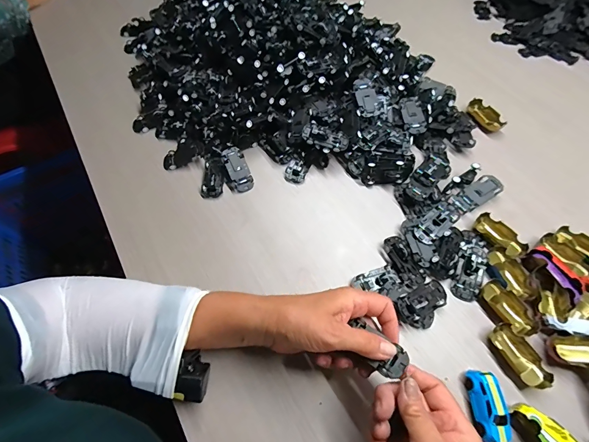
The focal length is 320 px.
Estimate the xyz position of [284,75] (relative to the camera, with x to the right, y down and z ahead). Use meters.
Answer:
(-0.017, -0.217, 0.469)

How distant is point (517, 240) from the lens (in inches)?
16.45

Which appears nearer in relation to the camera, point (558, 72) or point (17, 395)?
point (17, 395)

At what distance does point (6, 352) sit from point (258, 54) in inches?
17.44

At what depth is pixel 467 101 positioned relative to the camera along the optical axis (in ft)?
1.750

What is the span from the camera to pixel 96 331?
0.987 ft

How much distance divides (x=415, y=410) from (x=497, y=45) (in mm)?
660

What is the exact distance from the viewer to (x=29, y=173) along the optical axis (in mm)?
902

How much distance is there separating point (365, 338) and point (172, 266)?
0.865 feet

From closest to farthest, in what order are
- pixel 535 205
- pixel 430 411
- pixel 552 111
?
1. pixel 430 411
2. pixel 535 205
3. pixel 552 111

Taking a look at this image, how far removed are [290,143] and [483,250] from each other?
28.4cm

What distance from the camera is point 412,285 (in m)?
0.387

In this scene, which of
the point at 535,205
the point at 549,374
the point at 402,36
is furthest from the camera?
the point at 402,36

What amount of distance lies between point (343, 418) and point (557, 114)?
0.565m

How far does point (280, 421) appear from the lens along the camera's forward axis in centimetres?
32.8

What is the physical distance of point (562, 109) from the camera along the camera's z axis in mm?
547

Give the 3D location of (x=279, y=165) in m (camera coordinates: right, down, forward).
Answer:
(-0.024, -0.083, 0.471)

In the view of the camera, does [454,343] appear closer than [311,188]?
Yes

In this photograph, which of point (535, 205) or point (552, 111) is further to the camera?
point (552, 111)

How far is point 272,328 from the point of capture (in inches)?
11.39

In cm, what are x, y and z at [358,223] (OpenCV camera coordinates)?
(8.3, 0.3, 43.7)

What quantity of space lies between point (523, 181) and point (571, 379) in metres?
0.253

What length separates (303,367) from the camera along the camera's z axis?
1.141 ft
